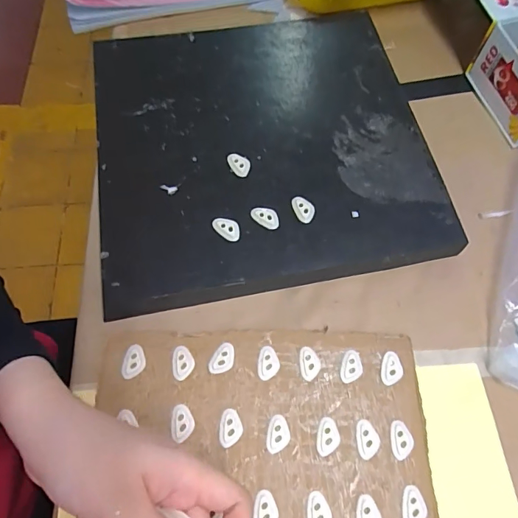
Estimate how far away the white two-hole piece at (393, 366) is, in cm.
33.2
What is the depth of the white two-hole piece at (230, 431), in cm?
31.1
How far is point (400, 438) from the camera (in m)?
0.308
